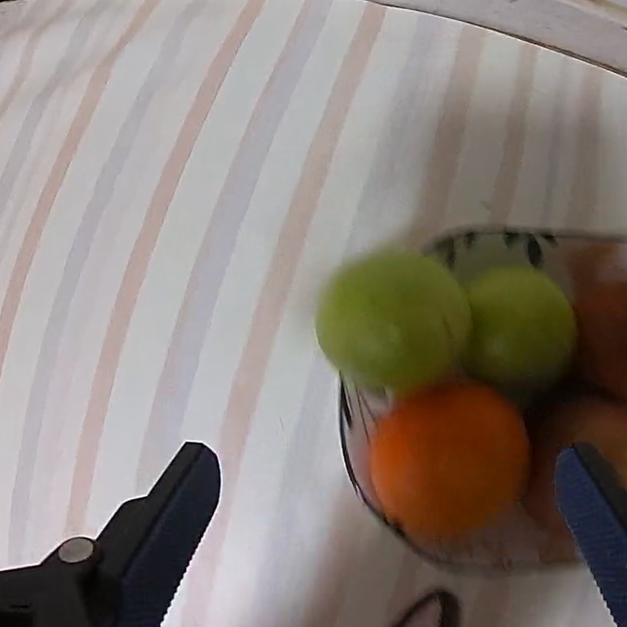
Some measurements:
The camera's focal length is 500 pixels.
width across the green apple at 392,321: 5.3 cm.
